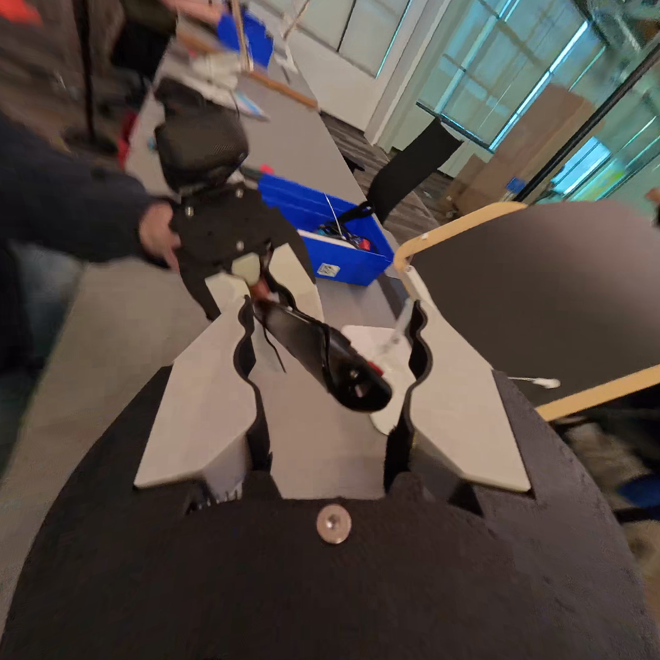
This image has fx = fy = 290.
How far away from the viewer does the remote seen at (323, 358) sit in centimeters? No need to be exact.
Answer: 13
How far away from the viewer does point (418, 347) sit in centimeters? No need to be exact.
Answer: 10
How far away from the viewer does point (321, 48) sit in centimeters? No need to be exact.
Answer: 399
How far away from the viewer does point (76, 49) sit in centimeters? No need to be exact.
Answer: 154
